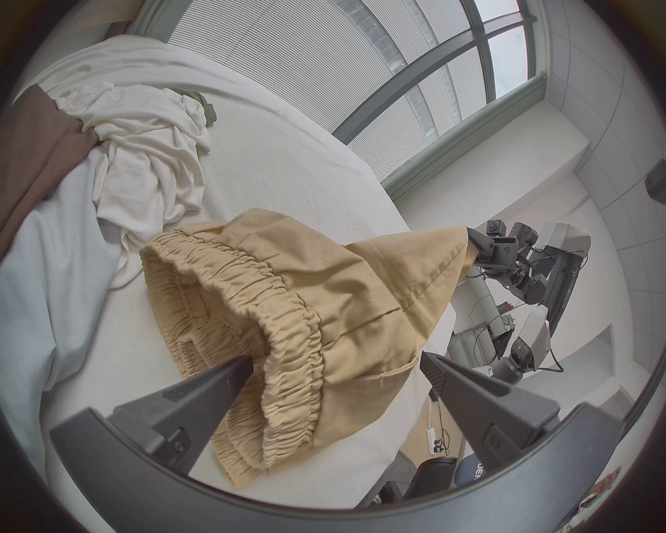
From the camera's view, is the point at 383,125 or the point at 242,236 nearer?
the point at 242,236

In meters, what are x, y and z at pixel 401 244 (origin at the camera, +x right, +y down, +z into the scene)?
(0.082, -0.027, 0.206)

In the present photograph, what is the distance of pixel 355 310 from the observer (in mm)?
96

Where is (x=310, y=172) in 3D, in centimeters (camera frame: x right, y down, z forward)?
(-5.3, -23.7, 42.4)

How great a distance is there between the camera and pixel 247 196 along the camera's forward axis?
0.760 ft

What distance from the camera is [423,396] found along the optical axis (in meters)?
0.294

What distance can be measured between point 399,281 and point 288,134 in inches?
21.31

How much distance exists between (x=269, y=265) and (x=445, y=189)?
228.5cm

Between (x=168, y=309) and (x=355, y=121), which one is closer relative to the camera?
(x=168, y=309)

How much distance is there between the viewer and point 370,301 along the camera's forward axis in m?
0.095

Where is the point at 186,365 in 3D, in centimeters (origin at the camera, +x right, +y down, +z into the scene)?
(-10.4, 7.1, 9.7)

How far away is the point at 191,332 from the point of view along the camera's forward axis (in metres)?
0.098

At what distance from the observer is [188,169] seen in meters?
0.143

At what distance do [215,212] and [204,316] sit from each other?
0.407 feet

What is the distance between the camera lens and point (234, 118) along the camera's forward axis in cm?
29.9

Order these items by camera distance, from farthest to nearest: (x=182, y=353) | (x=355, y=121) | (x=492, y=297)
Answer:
1. (x=492, y=297)
2. (x=355, y=121)
3. (x=182, y=353)

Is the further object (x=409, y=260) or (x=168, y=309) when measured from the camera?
(x=409, y=260)

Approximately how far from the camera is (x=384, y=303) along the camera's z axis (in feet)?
0.317

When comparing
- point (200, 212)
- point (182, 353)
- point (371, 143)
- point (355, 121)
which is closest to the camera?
point (182, 353)

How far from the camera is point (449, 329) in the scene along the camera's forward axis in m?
0.720

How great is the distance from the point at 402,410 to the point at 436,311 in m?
0.182

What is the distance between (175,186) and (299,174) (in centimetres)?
28.7

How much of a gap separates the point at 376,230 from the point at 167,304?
541mm
